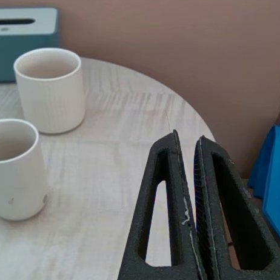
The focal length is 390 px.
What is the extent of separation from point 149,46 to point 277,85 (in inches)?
11.99

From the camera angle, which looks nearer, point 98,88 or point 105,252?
point 105,252

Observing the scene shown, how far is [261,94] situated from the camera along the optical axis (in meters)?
0.882

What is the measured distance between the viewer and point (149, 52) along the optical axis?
808 mm

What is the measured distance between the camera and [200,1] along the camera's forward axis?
73.8cm

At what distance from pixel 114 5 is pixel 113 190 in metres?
0.396

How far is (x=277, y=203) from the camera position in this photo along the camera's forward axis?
76.7 cm

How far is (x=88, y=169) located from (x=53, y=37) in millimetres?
256

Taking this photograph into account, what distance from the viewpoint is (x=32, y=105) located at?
0.573 metres

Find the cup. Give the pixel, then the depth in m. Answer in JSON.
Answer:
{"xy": [7, 171], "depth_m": 0.400}

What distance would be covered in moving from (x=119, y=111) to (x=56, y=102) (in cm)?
12.0

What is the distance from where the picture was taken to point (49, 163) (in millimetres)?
545

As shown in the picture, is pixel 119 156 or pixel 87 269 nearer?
pixel 87 269

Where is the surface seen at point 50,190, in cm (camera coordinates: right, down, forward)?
(-11.4, 6.5, 50.5)

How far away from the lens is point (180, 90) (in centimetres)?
87.1

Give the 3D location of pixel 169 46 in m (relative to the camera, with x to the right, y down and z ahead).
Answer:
(0.061, -0.189, 0.799)

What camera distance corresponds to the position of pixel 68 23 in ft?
2.523

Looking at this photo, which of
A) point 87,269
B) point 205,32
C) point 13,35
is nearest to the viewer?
point 87,269
